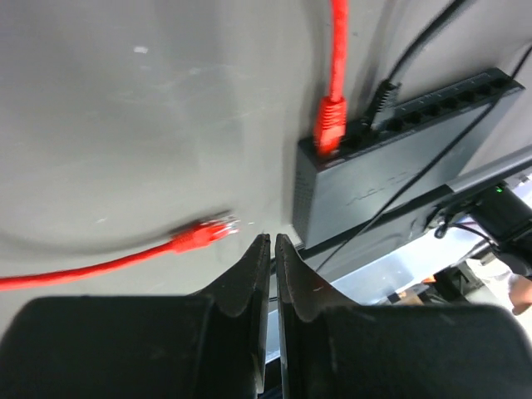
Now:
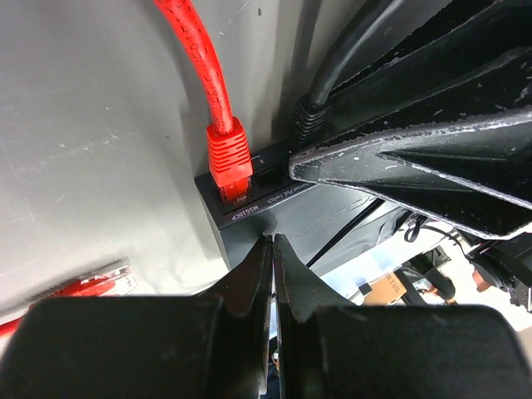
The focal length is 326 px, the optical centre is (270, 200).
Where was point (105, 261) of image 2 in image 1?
[220, 209]
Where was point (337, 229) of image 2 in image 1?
[388, 203]
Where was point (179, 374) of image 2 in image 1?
on the gripper
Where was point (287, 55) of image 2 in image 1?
[372, 59]
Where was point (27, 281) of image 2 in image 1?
[174, 216]
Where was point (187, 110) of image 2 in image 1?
[307, 93]
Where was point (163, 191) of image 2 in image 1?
[274, 154]
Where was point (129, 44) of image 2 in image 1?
[291, 48]
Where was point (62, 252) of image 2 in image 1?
[202, 195]
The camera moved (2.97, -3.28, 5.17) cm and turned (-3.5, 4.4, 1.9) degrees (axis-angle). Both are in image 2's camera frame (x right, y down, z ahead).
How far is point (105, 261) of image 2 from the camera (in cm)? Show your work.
Same point in image 1: (220, 209)
Lens distortion: small
With the camera's turn undone = (220, 209) rotated by (3.5, -4.4, -1.9) degrees = (194, 191)
Disparity in x = 194 - 105 = 89 px
Pixels from centre = 194 - 270 = -76 px
Depth = (focal length * move right - pixels from centre * move ahead) / disparity = (326 * 2.97 - (-76) * 5.17) / 89 = (968.22 - (-392.92)) / 89 = 1361.14 / 89 = 15.3 cm
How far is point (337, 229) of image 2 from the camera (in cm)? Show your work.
Same point in image 1: (388, 203)
Lens distortion: small
With the camera's turn undone = (388, 203) rotated by (3.5, -4.4, -1.9) degrees = (360, 180)
Disparity in y = 180 - 229 = -49 px
Pixels from centre = 180 - 200 = -20 px
Depth = (focal length * move down - pixels from centre * move ahead) / disparity = (326 * (-3.28) - (-20) * 5.17) / (-49) = (-1069.28 - (-103.4)) / (-49) = -965.88 / (-49) = 19.7 cm
